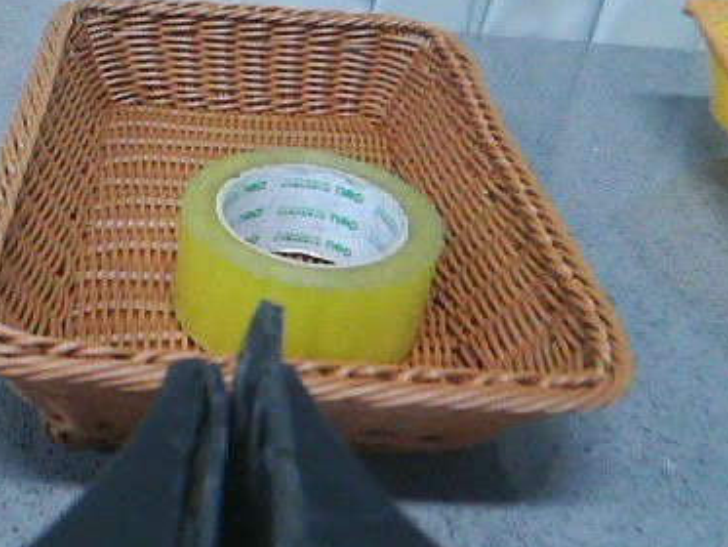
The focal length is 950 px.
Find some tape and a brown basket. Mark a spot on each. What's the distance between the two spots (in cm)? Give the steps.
Tape: pixel (324, 235), depth ≈ 44.4 cm
Brown basket: pixel (147, 88), depth ≈ 59.3 cm
Difference across the image ≈ 13.1 cm
Depth difference = 59.3 - 44.4 = 14.9 cm
Total distance = sqrt(difference across the image^2 + depth difference^2) = sqrt(13.1^2 + 14.9^2) = 19.8 cm
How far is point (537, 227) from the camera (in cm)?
41.0
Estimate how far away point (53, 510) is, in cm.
33.7
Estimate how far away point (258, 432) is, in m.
0.099
